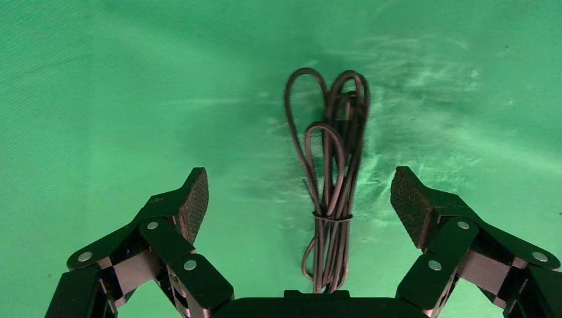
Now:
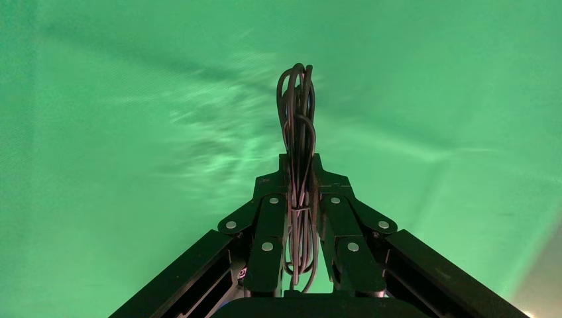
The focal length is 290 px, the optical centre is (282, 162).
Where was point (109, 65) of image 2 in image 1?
[187, 54]
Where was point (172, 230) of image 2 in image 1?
[253, 264]
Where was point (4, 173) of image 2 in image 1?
[57, 193]
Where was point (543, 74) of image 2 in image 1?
out of view
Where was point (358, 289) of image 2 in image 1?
on the gripper
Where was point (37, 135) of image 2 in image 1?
[94, 147]
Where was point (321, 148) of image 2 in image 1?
[457, 170]
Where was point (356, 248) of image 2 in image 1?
on the gripper
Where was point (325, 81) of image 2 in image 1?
[480, 80]
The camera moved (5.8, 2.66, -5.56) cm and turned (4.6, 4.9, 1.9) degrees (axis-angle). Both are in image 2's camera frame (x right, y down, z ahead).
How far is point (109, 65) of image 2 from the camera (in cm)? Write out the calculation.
Same point in image 1: (187, 54)
Lens distortion: small
Without the rotation = (187, 54) rotated by (-4.6, -4.9, -1.9) degrees = (158, 80)
Parallax in x = 158 − 109 = 49 px
Pixels from centre = 158 − 282 = -124 px
Depth = (focal length × move right − pixels from centre × move ahead) / parallax = (290 × 5.8 − (-124) × (-5.56)) / 49 = (1682 − 689.44) / 49 = 992.56 / 49 = 20.3 cm
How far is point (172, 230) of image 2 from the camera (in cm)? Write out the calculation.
Same point in image 1: (253, 264)
Lens distortion: small
Without the rotation = (253, 264) rotated by (-4.6, -4.9, -1.9) degrees = (230, 294)
Parallax in y = 294 − 230 = 64 px
Pixels from centre = 294 − 162 = 132 px
Depth = (focal length × move down − pixels from centre × move ahead) / parallax = (290 × 2.66 − 132 × (-5.56)) / 64 = (771.4 − (-733.92)) / 64 = 1505.32 / 64 = 23.5 cm
